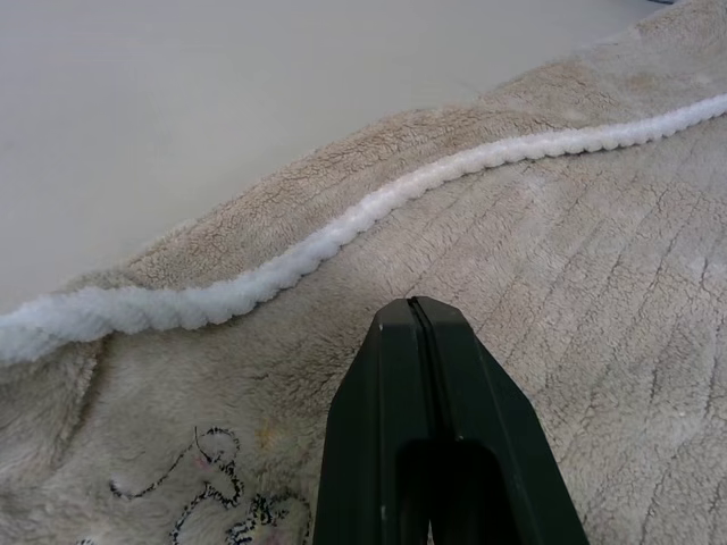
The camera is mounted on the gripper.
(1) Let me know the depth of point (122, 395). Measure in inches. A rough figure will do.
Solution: 4 inches.
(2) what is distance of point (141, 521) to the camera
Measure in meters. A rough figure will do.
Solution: 0.09 meters.
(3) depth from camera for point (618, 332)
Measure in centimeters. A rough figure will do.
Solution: 12 centimeters.
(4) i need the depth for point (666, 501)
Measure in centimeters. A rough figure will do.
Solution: 10 centimeters.
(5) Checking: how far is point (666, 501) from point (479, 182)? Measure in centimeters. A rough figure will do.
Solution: 10 centimeters.
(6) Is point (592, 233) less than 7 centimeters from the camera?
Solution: No.
